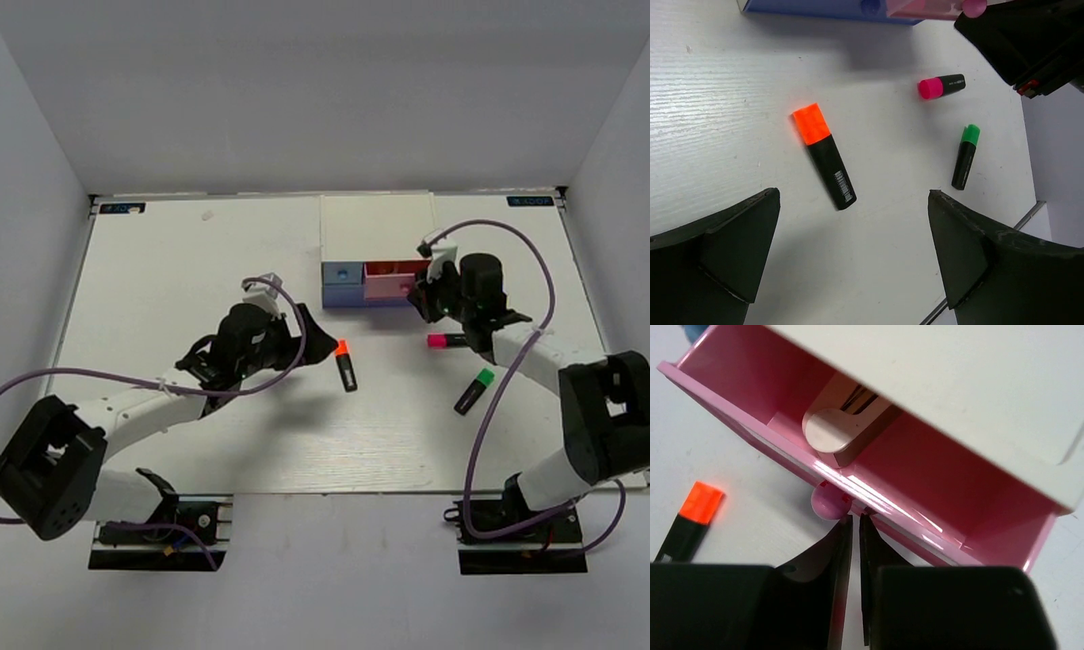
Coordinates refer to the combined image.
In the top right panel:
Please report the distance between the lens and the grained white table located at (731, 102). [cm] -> approx. 21.1 centimeters
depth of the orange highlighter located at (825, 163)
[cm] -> approx. 24.8 centimeters
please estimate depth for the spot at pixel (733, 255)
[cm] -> approx. 9.8 centimeters
